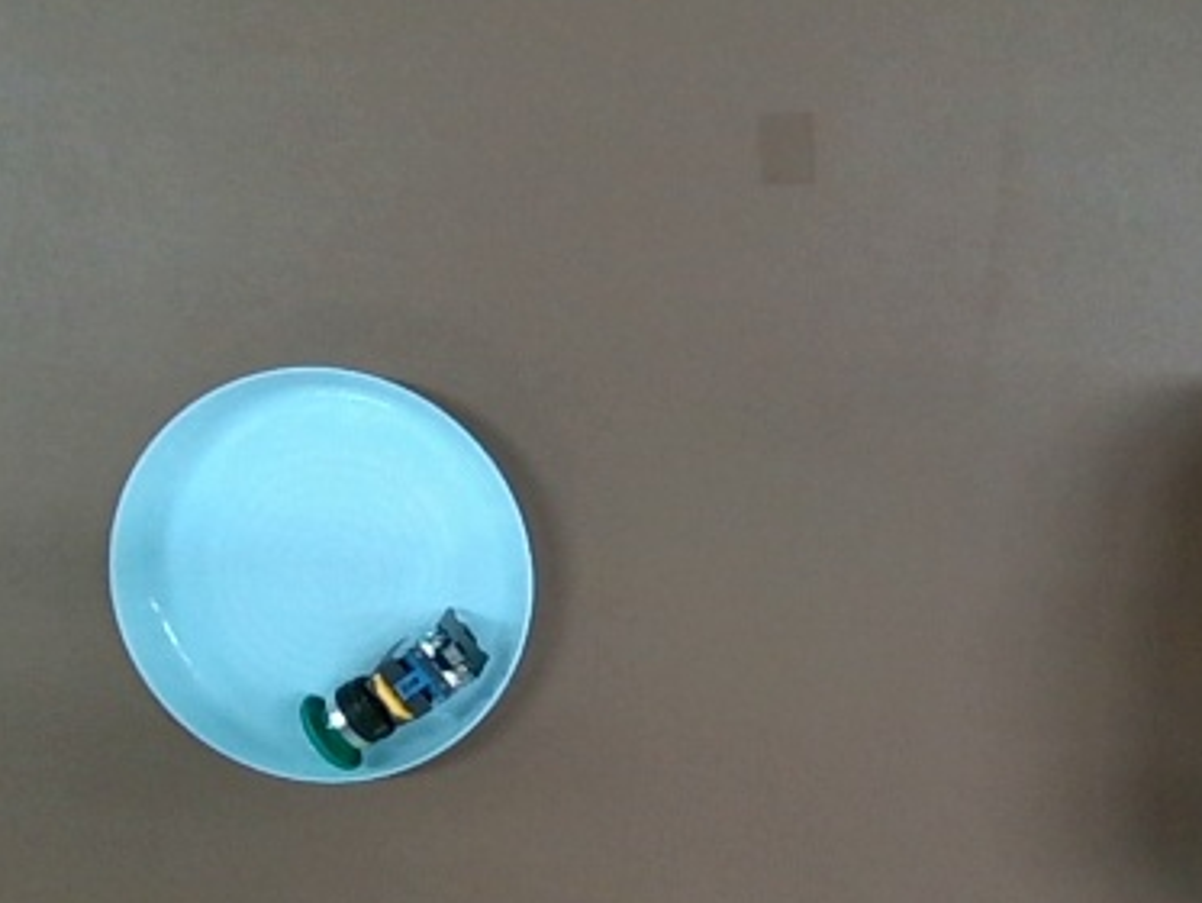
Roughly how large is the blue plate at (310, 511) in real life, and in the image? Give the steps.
Real span: about 18.7 cm
Edges: (111, 575), (533, 575)
Span in the image = 533 - 111 = 422 px
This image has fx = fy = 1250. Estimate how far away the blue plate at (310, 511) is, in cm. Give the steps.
Depth = focal length * real span / span in the image = 1250 * 18.7 / 422 = 55.4 cm
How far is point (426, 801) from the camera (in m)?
0.584
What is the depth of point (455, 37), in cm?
52.5
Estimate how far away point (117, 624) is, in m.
0.567
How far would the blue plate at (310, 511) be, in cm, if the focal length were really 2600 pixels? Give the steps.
Depth = focal length * real span / span in the image = 2600 * 18.7 / 422 = 115.2 cm
